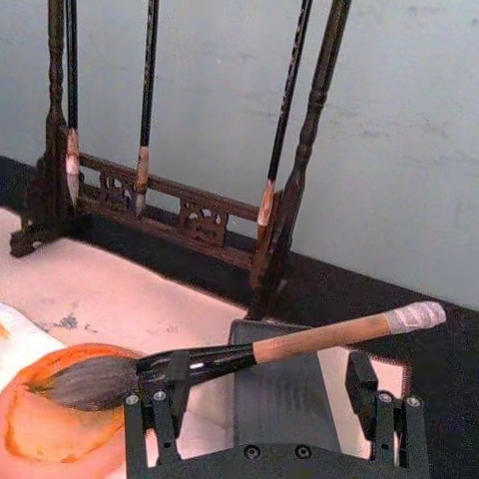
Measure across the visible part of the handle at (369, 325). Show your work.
Physical span ≈ 11.4 cm
Endpoints: (254, 350), (443, 310)
Span in pixels = √((443 - 254)² + (350 - 310)²) = 193 px
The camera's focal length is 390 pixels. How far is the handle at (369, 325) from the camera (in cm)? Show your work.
Depth = focal length × physical span / span in pixels = 390 × 11.4 / 193 = 23.0 cm
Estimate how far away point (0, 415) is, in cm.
23.4
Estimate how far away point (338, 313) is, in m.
0.403
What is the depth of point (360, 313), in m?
0.409
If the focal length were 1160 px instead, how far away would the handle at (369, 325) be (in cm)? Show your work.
Depth = focal length × physical span / span in pixels = 1160 × 11.4 / 193 = 68.5 cm
